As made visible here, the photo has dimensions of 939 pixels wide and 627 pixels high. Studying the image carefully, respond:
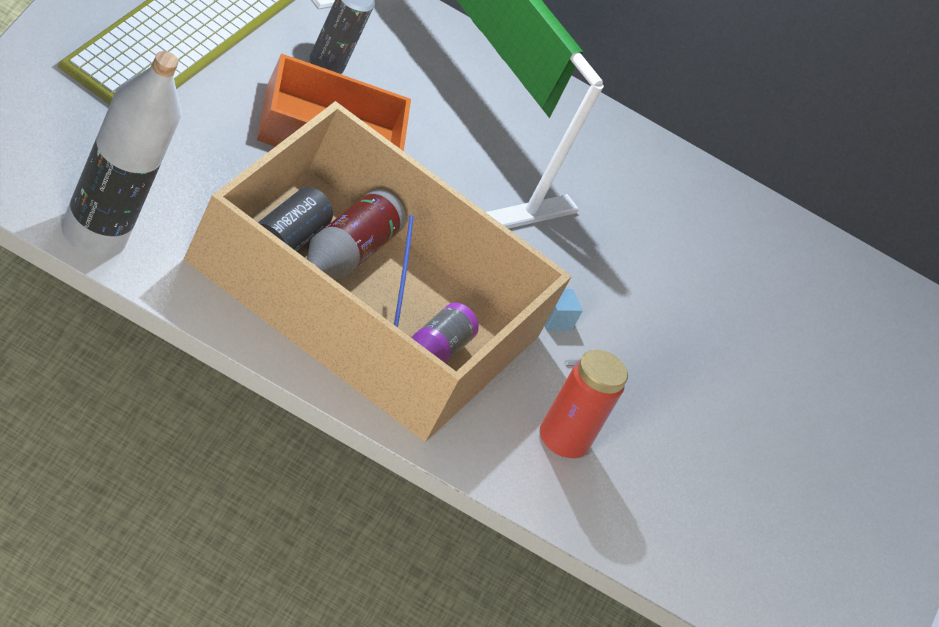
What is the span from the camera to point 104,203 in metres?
4.44

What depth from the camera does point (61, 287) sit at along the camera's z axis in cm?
567.7

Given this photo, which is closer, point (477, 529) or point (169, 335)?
point (169, 335)

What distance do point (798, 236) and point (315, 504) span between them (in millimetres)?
954

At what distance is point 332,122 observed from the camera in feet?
15.47

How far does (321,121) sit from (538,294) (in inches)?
14.51

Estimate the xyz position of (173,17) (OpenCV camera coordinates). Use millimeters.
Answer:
(-412, -412, 4878)

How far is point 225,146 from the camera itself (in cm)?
475.0

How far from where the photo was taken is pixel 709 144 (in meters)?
5.13

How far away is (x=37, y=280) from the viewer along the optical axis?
566.8cm

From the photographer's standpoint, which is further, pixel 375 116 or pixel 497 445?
pixel 375 116

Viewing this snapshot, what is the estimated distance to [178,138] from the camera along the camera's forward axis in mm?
4726

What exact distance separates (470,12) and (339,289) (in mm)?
599

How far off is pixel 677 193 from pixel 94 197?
0.98 meters

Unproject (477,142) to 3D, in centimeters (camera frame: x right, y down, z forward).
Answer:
(1.1, -24.1, 495.6)

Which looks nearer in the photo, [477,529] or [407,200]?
[407,200]

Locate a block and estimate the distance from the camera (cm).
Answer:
[565, 312], 471.5 cm

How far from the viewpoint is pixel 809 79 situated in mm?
5006
